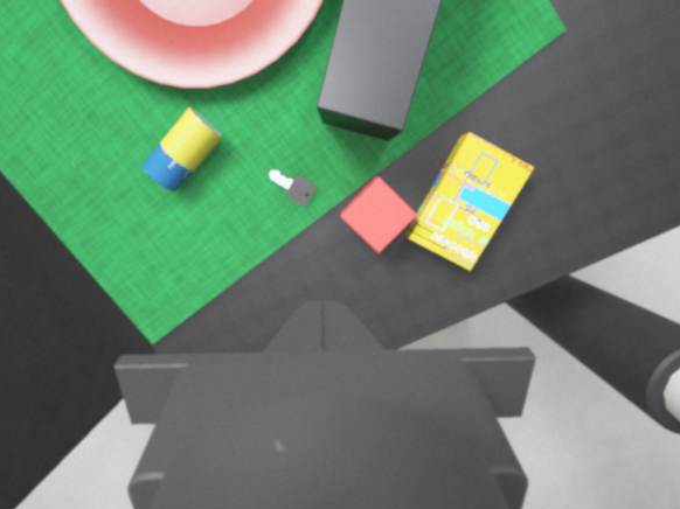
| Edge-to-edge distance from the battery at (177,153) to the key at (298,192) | 4.8 centimetres |
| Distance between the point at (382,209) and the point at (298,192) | 7.9 centimetres |
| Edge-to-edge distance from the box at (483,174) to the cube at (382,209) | 0.7 centimetres |
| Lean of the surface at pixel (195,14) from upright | 90° |
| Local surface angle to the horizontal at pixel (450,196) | 0° |
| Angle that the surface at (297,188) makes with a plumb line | 90° |
